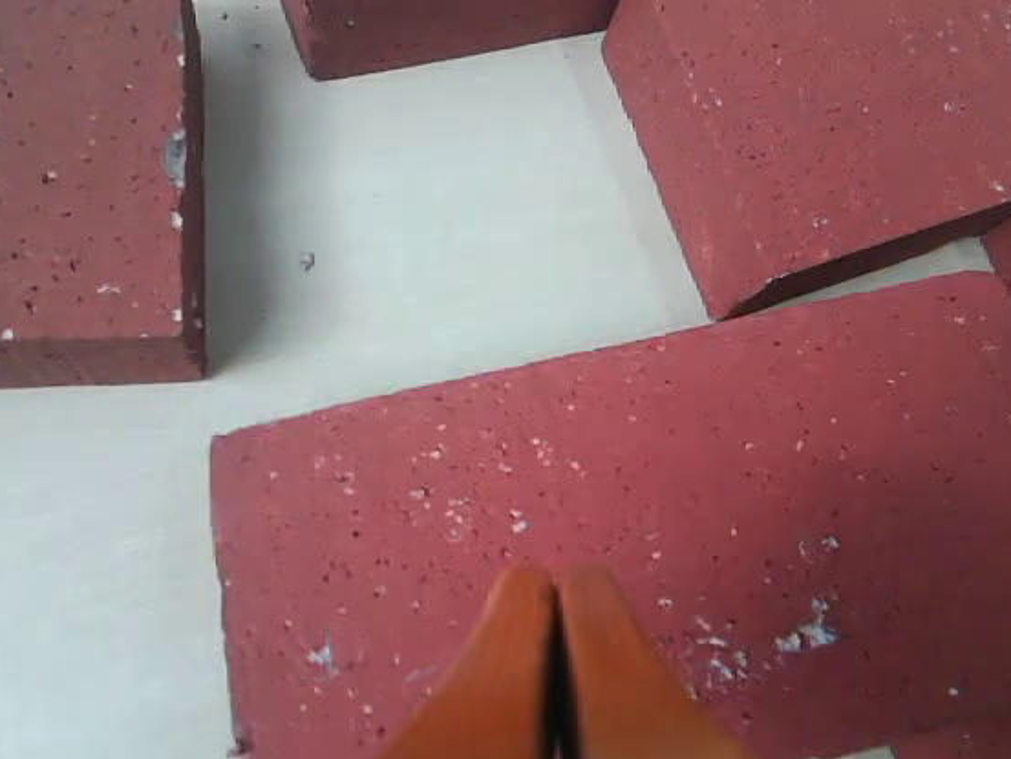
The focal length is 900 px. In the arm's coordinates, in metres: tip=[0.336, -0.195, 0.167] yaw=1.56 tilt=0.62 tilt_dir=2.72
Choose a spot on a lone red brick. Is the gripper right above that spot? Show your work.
Lone red brick: at (72, 183)
Where the gripper would land: (426, 610)
Gap right in the picture ~ -0.096 m
Gap up in the picture ~ 0.112 m
Picture right, in the arm's axes = (cos(yaw), sin(yaw)) = (cos(1.56), sin(1.56)) = (0.011, 1.000)
Picture up, in the arm's axes = (-sin(yaw), cos(yaw)) = (-1.000, 0.011)
Move = gap right * picture right + gap up * picture up = -0.096 * (0.011, 1.000) + 0.112 * (-1.000, 0.011) = (-0.113, -0.095) m
Target = tip + move = (0.336, -0.195) + (-0.113, -0.095) = (0.223, -0.290) m
Distance to move = sqrt((-0.113)**2 + (-0.095)**2) = 0.148 m
Lined up (within 0.02 m)? 0.148 >= 0.02, so no
